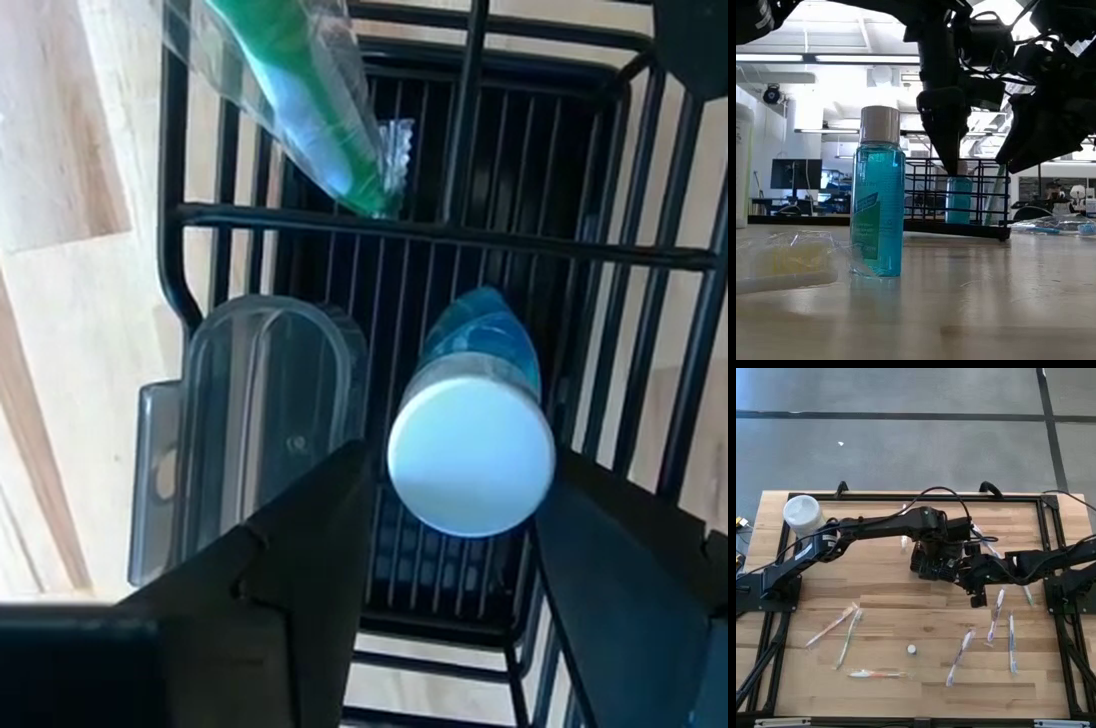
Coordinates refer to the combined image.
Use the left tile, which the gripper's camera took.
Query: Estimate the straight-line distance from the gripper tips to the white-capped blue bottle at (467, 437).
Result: 25 mm.
